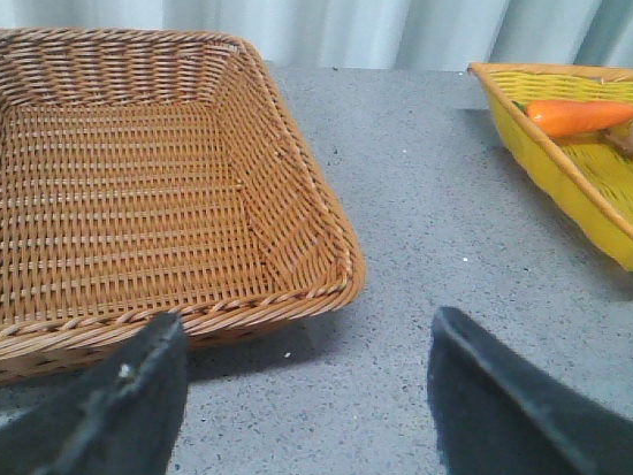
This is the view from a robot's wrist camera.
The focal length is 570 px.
Prompt: I need the actual distance from the surface at [23, 22] to the surface at [294, 461], not the on-screen one. Use centimetres. Leave out the unit.
Response: 53.6

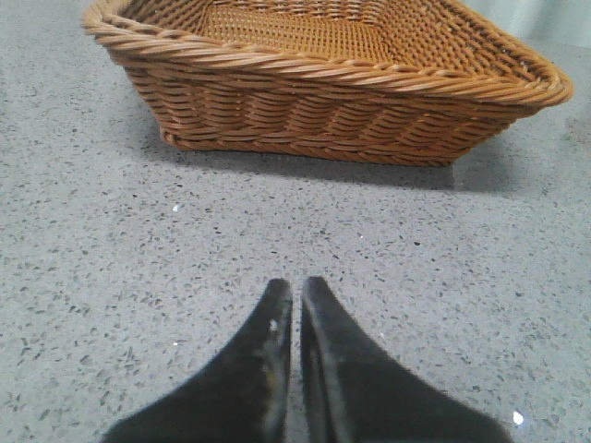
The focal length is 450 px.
Prompt: I need the actual distance from the surface at [43, 227] to the surface at [136, 178], not the on-screen one. Use centimetres. Leave out the unit.
Response: 4.9

